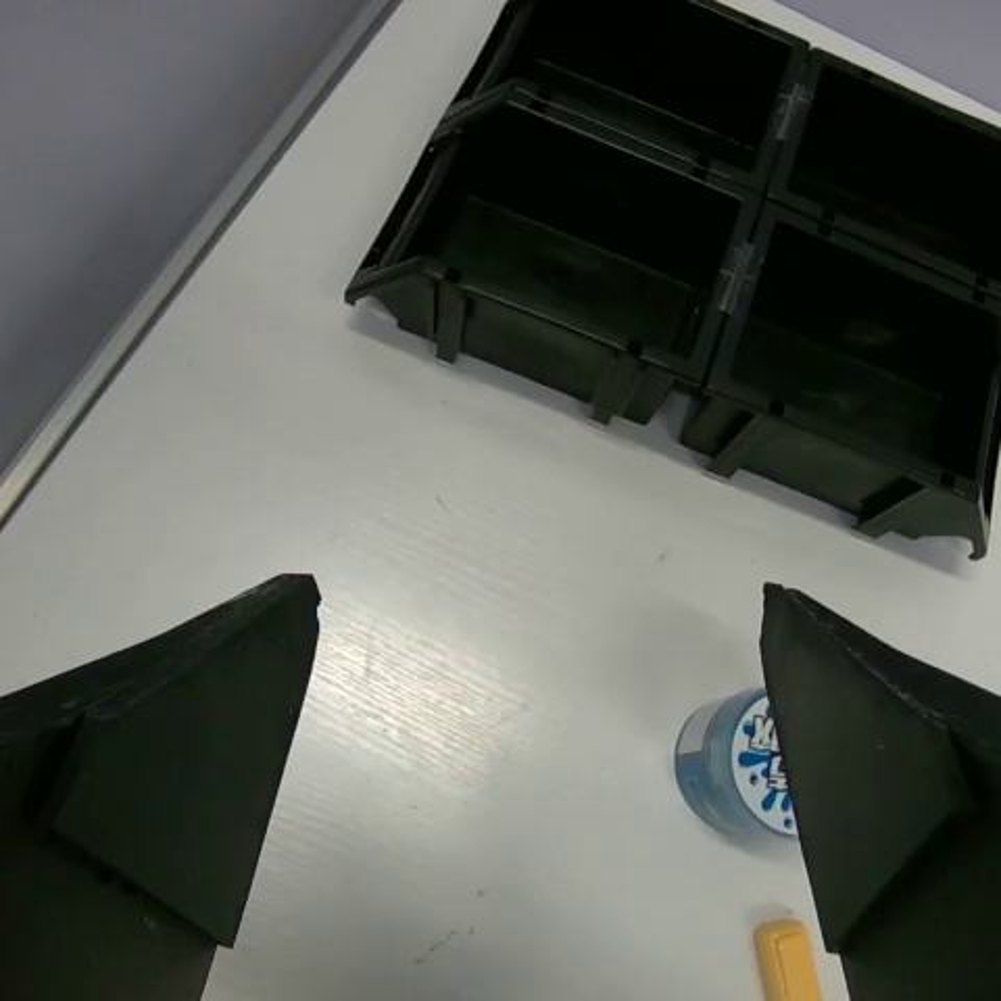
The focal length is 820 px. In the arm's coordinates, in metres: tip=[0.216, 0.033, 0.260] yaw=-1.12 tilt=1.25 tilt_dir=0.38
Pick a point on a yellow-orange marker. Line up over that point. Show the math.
Yellow-orange marker: pixel (783, 939)
Where the gripper would land: (448, 732)
Offset right in the picture ~ 0.152 m
Offset up in the picture ~ -0.088 m
Picture right, in the arm's axes = (cos(yaw), sin(yaw)) = (cos(-1.12), sin(-1.12)) = (0.436, -0.900)
Picture up, in the arm's axes = (-sin(yaw), cos(yaw)) = (0.900, 0.436)
Move = offset right * picture right + offset up * picture up = 0.152 * (0.436, -0.900) + (-0.088) * (0.900, 0.436) = (-0.013, -0.175) m
New position = tip + move = (0.216, 0.033) + (-0.013, -0.175) = (0.203, -0.142) m
Length of the move = sqrt((-0.013)**2 + (-0.175)**2) = 0.175 m
Lined up before moving (within 0.02 m)? 0.175 >= 0.02, so no
